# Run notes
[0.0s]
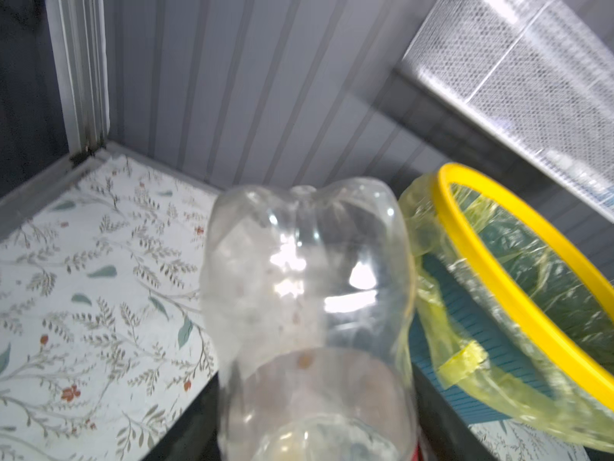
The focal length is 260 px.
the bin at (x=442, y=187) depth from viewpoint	241 mm
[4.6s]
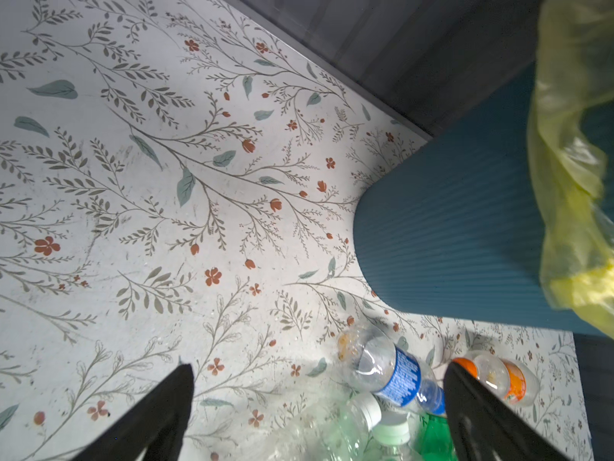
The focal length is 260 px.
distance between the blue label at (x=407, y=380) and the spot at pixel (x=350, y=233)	175 mm
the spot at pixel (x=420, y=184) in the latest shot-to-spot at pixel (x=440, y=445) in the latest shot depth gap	60 mm
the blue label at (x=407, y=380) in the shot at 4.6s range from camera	272 mm
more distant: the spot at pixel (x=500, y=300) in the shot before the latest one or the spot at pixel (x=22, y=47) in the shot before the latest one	the spot at pixel (x=22, y=47) in the shot before the latest one
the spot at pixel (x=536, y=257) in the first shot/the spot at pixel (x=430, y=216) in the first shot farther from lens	the spot at pixel (x=536, y=257) in the first shot
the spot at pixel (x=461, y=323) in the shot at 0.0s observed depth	217 mm
